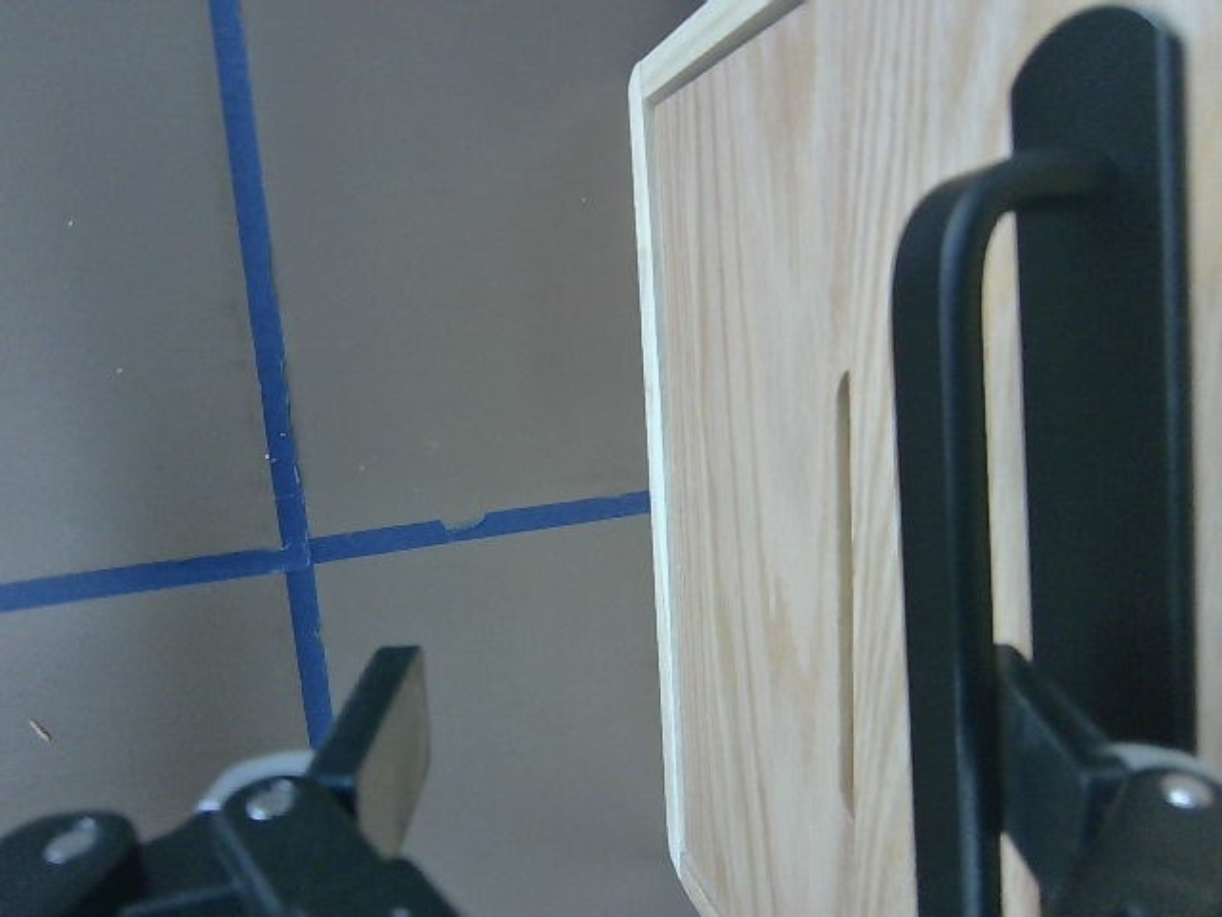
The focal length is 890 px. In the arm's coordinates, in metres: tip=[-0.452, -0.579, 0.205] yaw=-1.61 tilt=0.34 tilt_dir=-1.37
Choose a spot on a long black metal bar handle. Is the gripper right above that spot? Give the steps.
Long black metal bar handle: pixel (940, 262)
Spot straight below the gripper: (500, 497)
Offset right in the picture: about 0.029 m
Offset up in the picture: about 0.069 m
Picture right, in the arm's axes = (cos(yaw), sin(yaw)) = (cos(-1.61), sin(-1.61)) = (-0.039, -0.999)
Picture up, in the arm's axes = (-sin(yaw), cos(yaw)) = (0.999, -0.039)
Move = offset right * picture right + offset up * picture up = 0.029 * (-0.039, -0.999) + 0.069 * (0.999, -0.039) = (0.068, -0.032) m
Goal = tip + move = (-0.452, -0.579) + (0.068, -0.032) = (-0.384, -0.611) m
Length of the move = sqrt(0.068^2 + (-0.032)^2) = 0.075 m
Lined up (within 0.02 m)? 0.075 >= 0.02, so no
